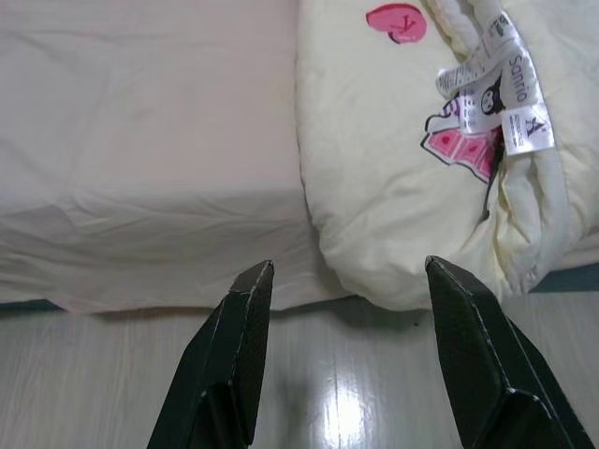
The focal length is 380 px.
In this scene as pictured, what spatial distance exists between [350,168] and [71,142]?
344mm

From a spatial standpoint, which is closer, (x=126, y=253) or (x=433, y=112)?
(x=433, y=112)

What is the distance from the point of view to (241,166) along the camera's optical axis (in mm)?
424

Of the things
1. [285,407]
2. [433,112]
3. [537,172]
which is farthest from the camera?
[285,407]

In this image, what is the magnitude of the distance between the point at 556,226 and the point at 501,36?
0.178 m

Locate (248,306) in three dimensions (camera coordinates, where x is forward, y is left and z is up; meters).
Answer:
(0.086, 0.013, -0.019)

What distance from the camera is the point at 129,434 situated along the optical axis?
653 mm

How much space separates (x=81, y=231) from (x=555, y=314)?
79.6cm

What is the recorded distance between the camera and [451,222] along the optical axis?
340mm

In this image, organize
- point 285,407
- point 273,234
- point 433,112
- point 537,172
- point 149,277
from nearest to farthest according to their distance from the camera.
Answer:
point 537,172 < point 433,112 < point 273,234 < point 149,277 < point 285,407

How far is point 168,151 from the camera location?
17.50 inches

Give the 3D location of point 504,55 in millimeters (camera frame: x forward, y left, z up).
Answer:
(339, -179, 150)

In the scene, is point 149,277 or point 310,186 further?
point 149,277

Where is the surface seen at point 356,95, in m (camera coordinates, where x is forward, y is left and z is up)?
(0.386, -0.052, 0.129)

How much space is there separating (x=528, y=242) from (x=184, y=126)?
15.20 inches

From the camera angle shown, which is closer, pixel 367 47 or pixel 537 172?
pixel 537 172

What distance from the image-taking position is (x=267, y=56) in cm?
50.9

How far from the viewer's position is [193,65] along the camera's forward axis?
51.5 cm

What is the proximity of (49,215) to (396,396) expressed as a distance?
1.976 feet

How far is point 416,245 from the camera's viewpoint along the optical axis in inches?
13.61

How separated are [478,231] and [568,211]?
6.8cm

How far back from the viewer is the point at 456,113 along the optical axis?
364mm

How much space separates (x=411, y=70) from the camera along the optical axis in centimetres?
39.8
